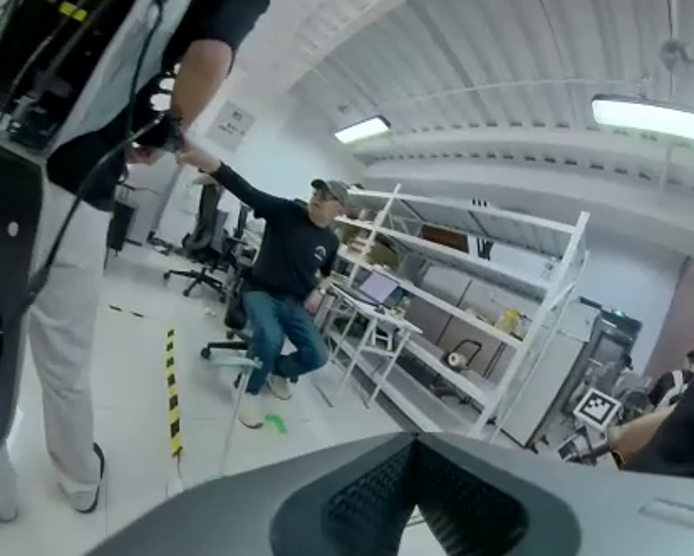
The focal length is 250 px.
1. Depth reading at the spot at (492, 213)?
1.81 meters
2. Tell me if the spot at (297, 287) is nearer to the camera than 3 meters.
yes
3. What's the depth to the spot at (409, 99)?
2.74 meters
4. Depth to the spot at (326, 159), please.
4.51 meters
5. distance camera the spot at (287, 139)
4.02 meters
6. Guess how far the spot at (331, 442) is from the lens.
1.30 meters
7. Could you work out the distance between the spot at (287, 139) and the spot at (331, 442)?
4.27 meters
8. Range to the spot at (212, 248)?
2.50 meters
